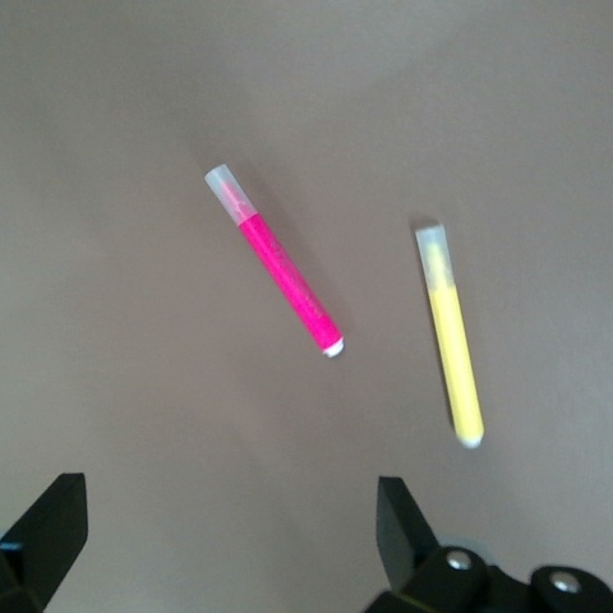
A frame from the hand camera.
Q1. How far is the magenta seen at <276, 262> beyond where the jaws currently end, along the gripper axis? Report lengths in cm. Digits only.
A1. 14.4

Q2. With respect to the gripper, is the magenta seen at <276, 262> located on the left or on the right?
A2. right

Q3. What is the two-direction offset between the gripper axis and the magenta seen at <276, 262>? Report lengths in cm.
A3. 1.6 right; 7.1 up

